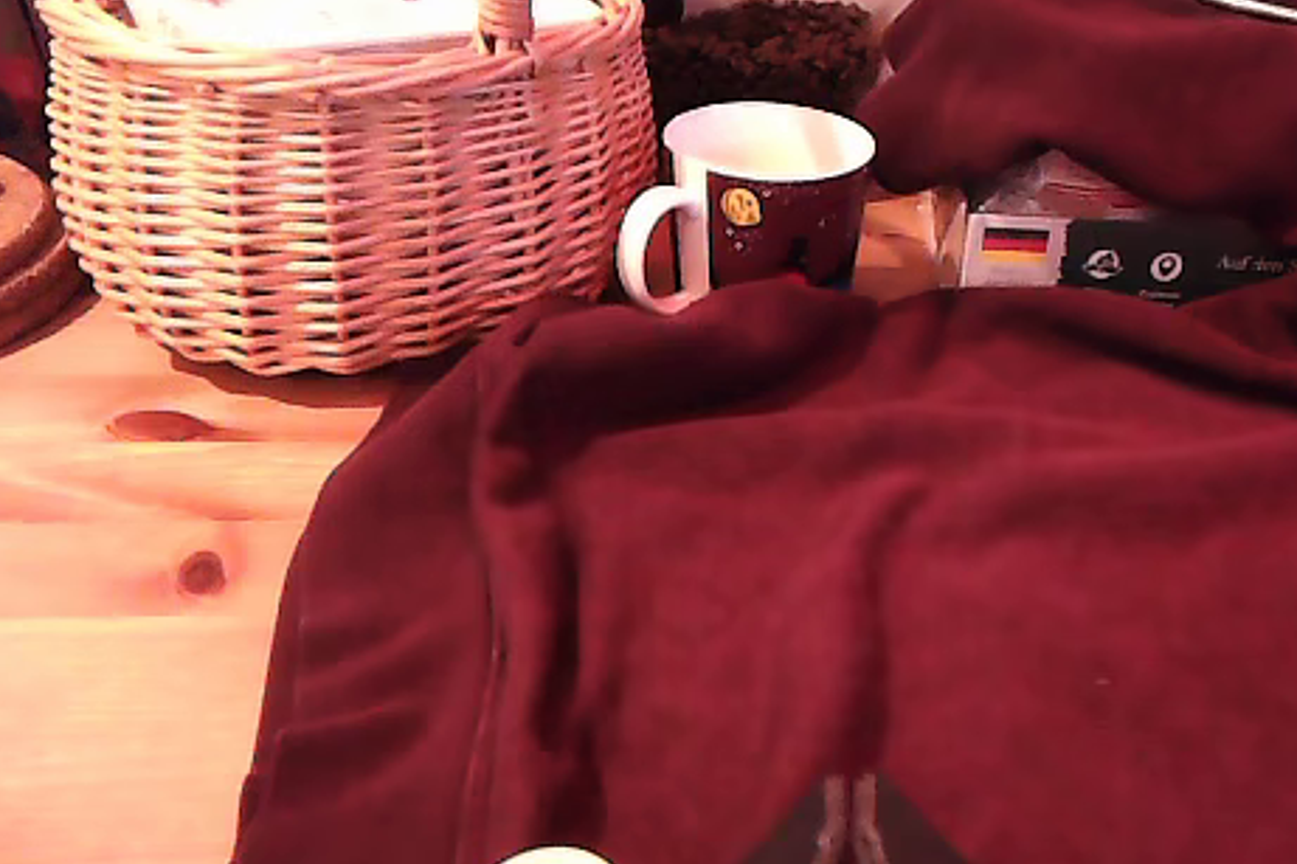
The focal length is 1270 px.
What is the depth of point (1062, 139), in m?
0.492
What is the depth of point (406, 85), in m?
0.416
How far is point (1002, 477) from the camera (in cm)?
40.0
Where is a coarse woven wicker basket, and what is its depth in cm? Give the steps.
Location: (285, 209)
Edge pixels: (63, 219), (639, 46)
Apparent size = √((639 - 63)² + (219 - 46)²) = 601 px
Actual size ≈ 21.5 cm
Distance from the camera = focal length × actual size / apparent size = 1270 × 21.5 / 601 = 45.4 cm
